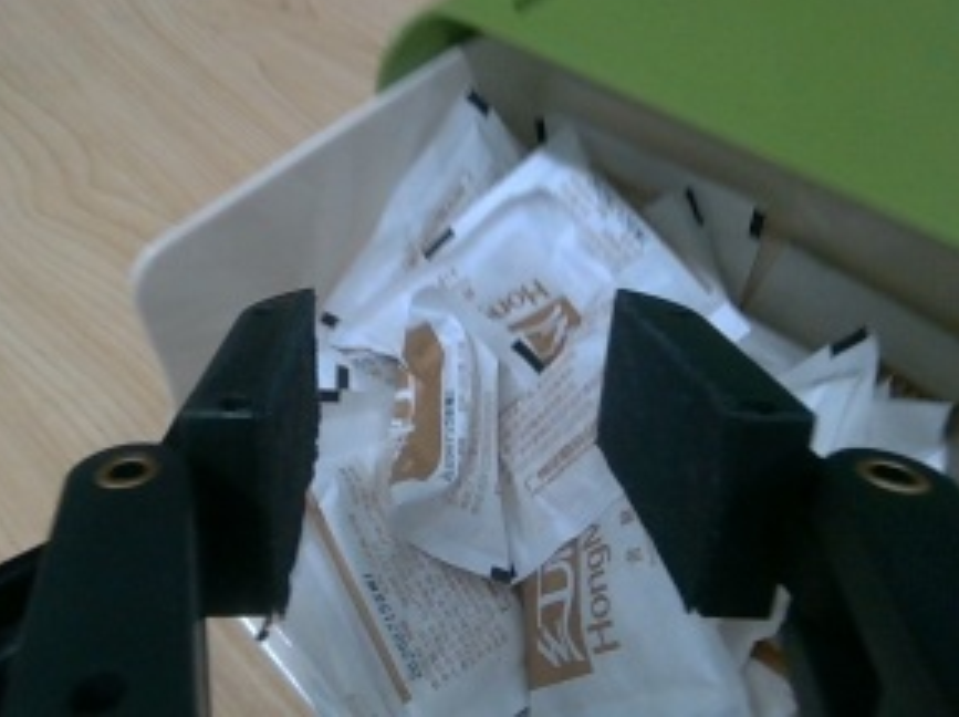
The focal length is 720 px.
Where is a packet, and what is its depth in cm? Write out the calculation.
Pixel: (446, 499)
Opposite edges: (434, 289), (451, 561)
Size in pixels = sqrt((451 - 434)^2 + (561 - 289)^2) = 273 px
Actual size: about 6.0 cm
Distance = focal length * actual size / size in pixels = 720 * 6.0 / 273 = 15.8 cm
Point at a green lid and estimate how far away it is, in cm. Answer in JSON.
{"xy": [874, 48], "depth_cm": 15.0}
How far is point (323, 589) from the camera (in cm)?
14.0
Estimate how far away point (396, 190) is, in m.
0.18
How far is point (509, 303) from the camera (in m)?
0.17
